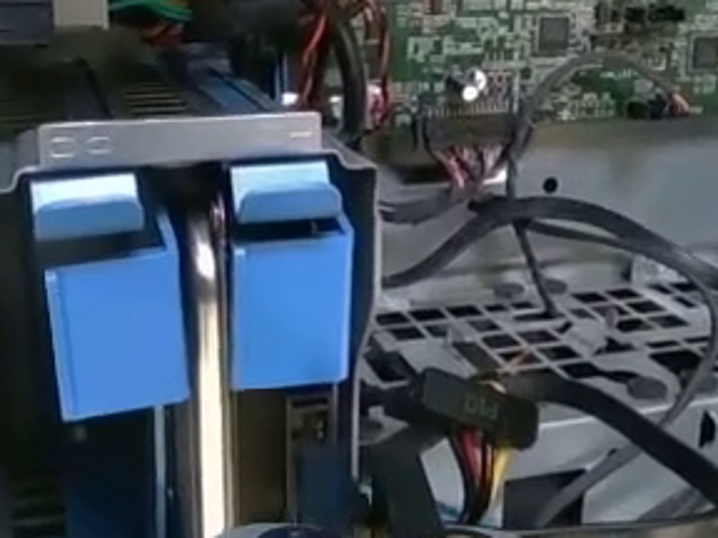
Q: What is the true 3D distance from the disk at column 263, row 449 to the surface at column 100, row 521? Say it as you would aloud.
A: Nine centimetres.
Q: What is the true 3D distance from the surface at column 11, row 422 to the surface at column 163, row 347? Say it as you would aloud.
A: Sixteen centimetres.
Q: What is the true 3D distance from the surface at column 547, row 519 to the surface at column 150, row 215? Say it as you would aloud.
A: Fifteen centimetres.
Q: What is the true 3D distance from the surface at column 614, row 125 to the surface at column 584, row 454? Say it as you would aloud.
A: Thirteen centimetres.
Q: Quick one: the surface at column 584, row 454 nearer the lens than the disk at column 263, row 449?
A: No.
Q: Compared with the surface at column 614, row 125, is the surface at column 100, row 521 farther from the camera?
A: No.
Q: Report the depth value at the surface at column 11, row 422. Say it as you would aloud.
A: Twenty-nine centimetres.
